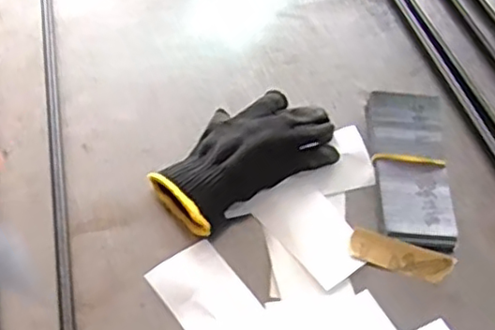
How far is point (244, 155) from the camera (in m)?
0.578
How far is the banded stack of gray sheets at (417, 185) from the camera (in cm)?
60.8
